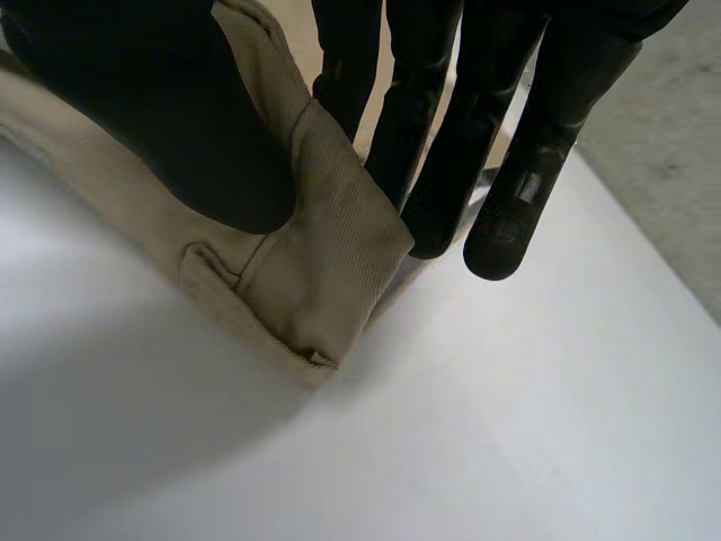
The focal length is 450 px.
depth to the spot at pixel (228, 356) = 5.9 inches
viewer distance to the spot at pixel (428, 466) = 6.8 inches
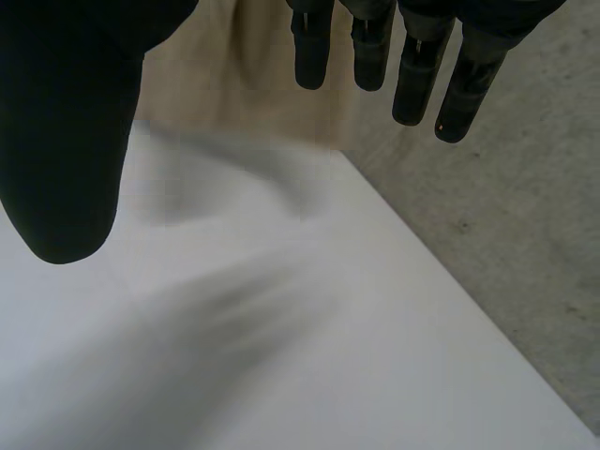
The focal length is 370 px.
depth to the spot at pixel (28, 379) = 8.3 inches
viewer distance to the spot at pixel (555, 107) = 21.5 inches
